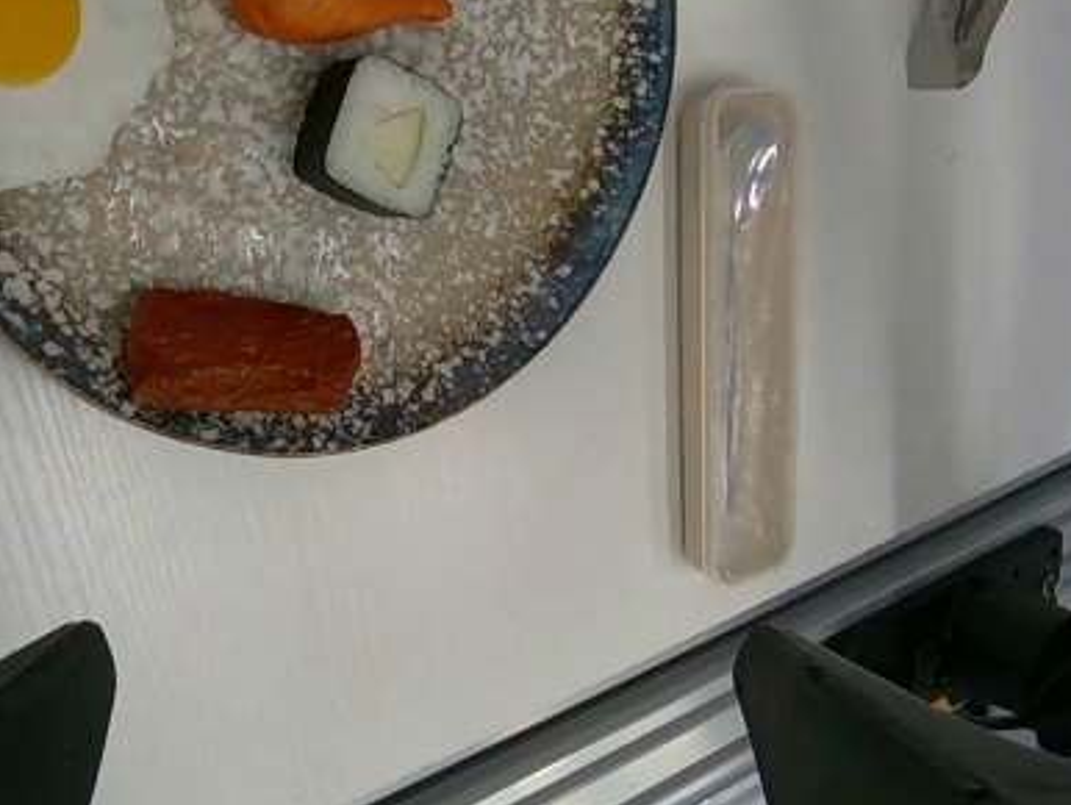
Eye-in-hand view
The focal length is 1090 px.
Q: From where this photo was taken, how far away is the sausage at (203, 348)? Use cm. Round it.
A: Depth: 31 cm.
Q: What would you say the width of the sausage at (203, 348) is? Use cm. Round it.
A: 3 cm
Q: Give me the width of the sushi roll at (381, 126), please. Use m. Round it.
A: Something like 0.05 m.
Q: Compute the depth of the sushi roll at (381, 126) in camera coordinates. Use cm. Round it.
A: 32 cm or so.
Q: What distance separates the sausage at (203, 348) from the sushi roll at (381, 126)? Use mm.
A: ~85 mm
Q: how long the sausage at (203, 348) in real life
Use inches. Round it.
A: It's 3 in long.
